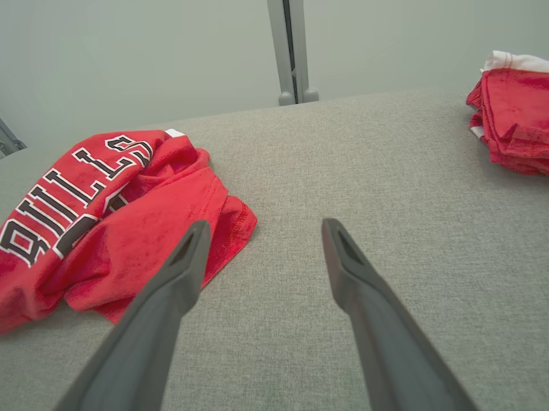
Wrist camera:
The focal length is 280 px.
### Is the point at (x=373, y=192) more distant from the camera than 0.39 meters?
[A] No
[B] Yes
[A] No

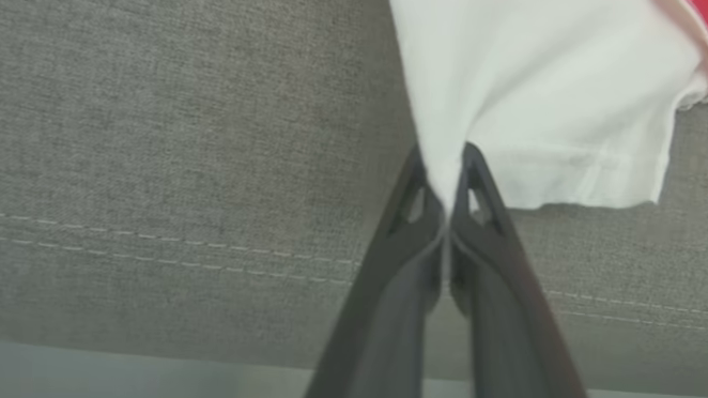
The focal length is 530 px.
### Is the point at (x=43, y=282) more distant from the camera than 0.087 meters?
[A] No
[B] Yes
[B] Yes

